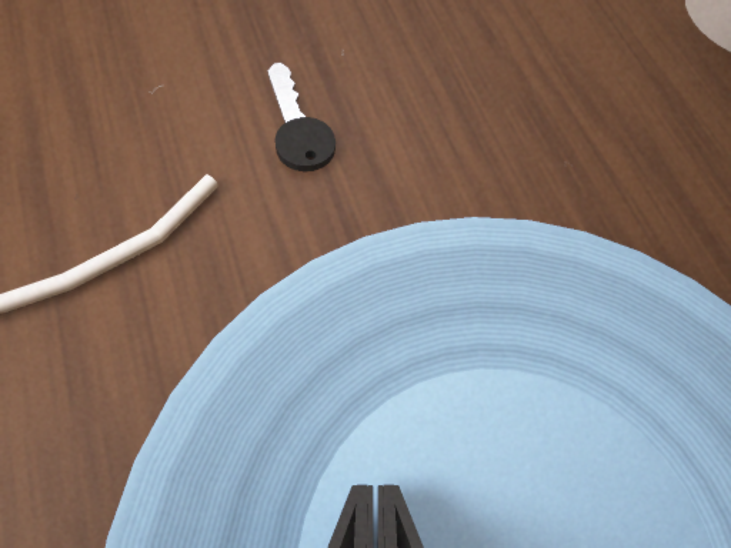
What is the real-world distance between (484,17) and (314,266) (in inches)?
5.99

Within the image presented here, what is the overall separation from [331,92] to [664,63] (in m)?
0.145

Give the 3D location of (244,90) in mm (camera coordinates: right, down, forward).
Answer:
(-47, -71, 222)

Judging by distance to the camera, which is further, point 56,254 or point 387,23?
point 387,23

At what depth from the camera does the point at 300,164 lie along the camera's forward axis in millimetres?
205

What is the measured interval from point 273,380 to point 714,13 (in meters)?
0.243

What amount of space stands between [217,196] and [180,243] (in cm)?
2.2

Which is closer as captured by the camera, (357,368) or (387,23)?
(357,368)

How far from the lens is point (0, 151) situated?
202mm

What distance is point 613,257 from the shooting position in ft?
0.589

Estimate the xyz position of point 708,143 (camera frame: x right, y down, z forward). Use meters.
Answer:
(0.138, -0.052, 0.230)

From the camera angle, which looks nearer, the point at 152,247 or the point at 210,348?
the point at 210,348

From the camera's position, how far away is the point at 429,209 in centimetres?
20.6

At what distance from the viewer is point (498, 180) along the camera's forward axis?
0.702 feet

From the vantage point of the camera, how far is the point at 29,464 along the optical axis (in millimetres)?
160

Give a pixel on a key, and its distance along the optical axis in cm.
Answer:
(299, 127), 21.2 cm

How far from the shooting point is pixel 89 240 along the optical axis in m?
0.190

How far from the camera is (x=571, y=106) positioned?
233 millimetres
